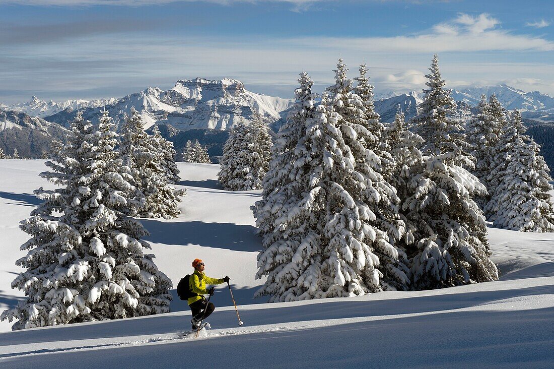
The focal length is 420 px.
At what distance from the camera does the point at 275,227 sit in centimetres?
1820

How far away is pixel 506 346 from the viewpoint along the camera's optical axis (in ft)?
16.8

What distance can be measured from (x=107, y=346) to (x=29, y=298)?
9574 millimetres

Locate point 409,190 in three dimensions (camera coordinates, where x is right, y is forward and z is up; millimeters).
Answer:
(6418, 20562, -306)

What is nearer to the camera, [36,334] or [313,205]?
[36,334]

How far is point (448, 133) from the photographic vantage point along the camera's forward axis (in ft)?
84.2

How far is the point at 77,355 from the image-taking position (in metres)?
7.29

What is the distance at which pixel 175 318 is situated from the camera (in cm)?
1272

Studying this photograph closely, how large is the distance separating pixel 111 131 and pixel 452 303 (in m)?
15.4

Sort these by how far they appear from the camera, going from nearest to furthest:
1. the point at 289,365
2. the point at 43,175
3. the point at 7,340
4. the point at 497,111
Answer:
the point at 289,365, the point at 7,340, the point at 43,175, the point at 497,111

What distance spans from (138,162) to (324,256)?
22210 millimetres

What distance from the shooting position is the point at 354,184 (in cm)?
1773

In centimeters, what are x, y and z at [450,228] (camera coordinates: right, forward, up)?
(784, 1914, -199)

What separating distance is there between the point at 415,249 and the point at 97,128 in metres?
15.7

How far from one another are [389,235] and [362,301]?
622 cm

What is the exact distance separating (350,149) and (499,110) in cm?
2984

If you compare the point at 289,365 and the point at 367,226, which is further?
the point at 367,226

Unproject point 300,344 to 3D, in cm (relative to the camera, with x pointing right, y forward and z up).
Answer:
(37, 661, -249)

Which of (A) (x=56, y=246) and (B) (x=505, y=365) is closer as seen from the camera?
(B) (x=505, y=365)

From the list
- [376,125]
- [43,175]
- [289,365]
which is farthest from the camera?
[376,125]

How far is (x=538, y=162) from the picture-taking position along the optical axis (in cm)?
3350

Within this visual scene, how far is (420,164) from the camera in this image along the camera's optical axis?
65.0ft

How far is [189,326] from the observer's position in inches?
423
